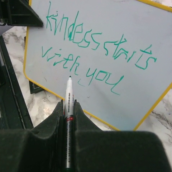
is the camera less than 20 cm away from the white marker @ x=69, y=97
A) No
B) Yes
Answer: B)
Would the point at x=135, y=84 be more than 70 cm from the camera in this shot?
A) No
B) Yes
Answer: A)
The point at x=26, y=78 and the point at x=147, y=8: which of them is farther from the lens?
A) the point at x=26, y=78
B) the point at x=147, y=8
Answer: A)
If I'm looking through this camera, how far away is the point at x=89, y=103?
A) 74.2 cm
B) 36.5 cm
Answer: B)
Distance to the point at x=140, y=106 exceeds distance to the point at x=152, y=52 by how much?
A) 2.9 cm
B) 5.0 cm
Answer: B)
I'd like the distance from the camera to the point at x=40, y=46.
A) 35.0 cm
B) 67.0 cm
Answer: A)
